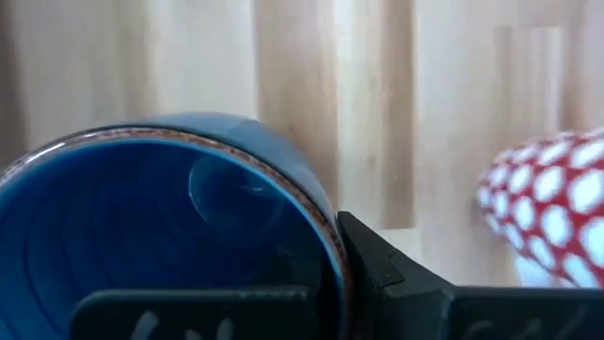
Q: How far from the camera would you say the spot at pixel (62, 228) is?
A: 8.9 centimeters.
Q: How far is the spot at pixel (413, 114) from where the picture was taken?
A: 17.2 centimeters.
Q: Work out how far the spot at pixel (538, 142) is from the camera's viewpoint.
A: 16.0 centimeters.
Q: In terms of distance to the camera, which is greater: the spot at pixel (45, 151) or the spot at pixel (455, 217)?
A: The spot at pixel (455, 217).
